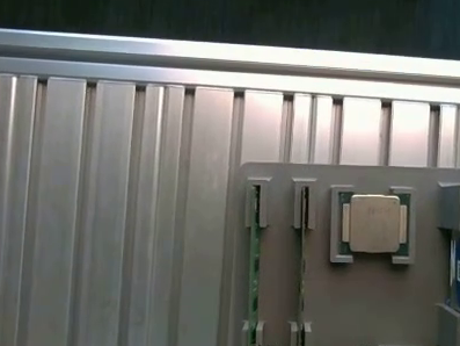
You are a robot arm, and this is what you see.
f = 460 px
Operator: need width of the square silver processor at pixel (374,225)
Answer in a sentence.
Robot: To fit around the square silver processor at pixel (374,225), the fingers should spread 4.4 cm.
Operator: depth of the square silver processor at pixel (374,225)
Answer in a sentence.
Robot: The square silver processor at pixel (374,225) has a depth from the camera of 34.7 cm.
